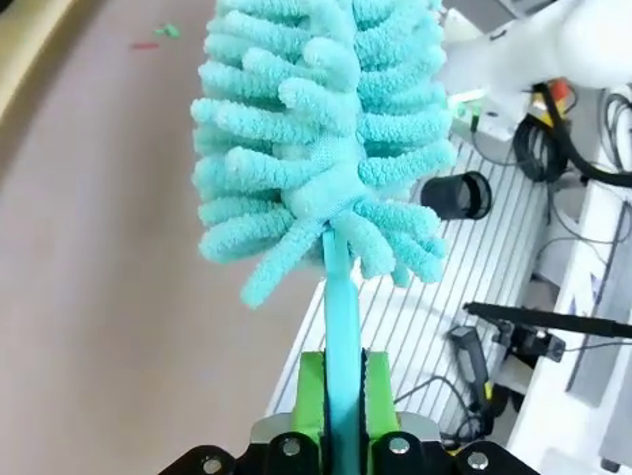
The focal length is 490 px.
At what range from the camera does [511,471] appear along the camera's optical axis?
8.8cm

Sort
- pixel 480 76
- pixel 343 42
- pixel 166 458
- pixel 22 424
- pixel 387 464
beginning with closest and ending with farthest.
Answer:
pixel 387 464 → pixel 343 42 → pixel 22 424 → pixel 166 458 → pixel 480 76

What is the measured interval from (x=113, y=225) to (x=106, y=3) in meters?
0.27

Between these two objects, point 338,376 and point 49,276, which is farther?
point 49,276

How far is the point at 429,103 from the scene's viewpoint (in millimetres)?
138

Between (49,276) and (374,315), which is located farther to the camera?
(374,315)

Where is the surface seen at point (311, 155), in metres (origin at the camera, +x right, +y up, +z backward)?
(-0.001, 0.021, -0.123)

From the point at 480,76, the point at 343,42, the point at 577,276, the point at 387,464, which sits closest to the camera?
the point at 387,464

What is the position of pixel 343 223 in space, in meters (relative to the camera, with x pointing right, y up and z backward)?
(0.007, 0.004, -0.130)

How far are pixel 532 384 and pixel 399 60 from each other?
88.3cm

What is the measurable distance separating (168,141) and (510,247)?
0.71 meters

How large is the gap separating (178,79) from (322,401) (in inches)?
20.04

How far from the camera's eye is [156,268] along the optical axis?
539 millimetres

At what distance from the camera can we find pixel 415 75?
0.14 m

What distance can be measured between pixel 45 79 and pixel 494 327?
865 mm

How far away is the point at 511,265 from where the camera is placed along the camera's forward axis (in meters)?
0.95

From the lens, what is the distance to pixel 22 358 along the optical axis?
0.47 metres

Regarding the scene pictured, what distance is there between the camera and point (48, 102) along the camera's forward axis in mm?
484

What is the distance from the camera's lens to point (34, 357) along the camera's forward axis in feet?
1.57

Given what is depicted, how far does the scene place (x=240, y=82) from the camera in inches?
4.92

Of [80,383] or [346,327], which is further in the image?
[80,383]

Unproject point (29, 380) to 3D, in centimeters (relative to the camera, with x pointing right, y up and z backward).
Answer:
(-32.5, -16.0, -47.4)

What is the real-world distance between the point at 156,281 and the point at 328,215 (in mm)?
455
